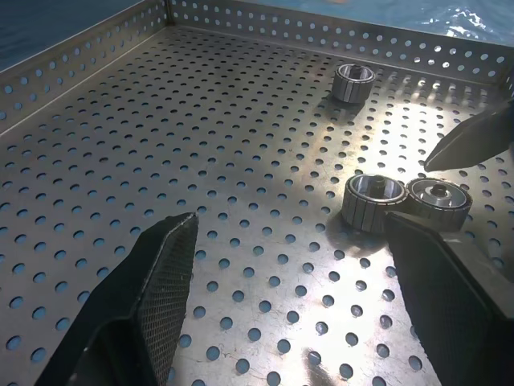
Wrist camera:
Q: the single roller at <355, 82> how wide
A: 0.035 m
